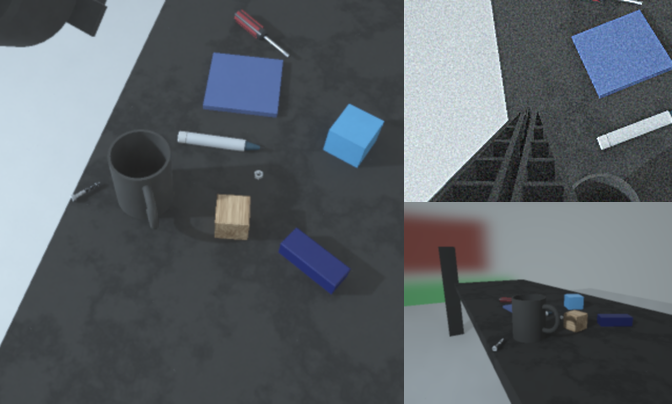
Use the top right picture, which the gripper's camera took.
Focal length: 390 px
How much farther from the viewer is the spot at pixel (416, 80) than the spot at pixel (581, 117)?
Approx. 122 cm.

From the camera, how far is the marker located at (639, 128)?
Approx. 44 cm.

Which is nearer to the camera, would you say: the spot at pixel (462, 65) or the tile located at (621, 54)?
The tile located at (621, 54).

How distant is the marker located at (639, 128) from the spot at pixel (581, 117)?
Approx. 7 cm.

